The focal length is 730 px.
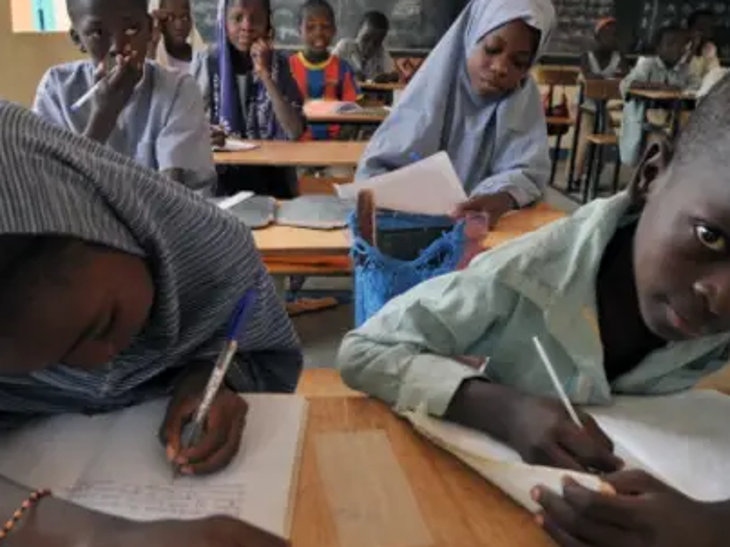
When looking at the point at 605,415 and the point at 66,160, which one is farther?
the point at 605,415

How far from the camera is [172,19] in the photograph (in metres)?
3.74

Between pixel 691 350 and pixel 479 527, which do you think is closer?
pixel 479 527

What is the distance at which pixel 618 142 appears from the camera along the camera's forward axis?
5.33 metres

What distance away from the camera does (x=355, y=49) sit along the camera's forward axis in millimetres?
5342

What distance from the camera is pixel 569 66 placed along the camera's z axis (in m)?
6.14

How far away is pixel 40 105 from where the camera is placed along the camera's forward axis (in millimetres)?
2059

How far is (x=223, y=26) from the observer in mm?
3173

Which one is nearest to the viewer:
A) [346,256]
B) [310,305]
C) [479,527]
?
[479,527]

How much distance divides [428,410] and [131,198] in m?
0.37

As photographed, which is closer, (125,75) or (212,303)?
(212,303)

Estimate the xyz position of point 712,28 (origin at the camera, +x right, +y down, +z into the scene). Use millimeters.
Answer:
(2809, -1983, 5901)

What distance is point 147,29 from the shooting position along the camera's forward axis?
2.12 m

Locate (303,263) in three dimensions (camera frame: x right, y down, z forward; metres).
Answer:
(-0.18, -0.03, 2.09)

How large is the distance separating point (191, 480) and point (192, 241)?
234 millimetres

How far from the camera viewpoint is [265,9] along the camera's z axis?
125 inches

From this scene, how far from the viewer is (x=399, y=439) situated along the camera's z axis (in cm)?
76

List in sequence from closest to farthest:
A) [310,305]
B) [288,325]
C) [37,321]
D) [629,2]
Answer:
1. [37,321]
2. [288,325]
3. [310,305]
4. [629,2]

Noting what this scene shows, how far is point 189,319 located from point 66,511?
0.86 ft

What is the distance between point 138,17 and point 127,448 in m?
1.68

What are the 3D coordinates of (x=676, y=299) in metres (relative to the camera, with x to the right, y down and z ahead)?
(0.30, 0.03, 0.72)

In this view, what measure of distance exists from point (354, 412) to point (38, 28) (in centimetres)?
402

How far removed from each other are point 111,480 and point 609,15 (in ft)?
20.2
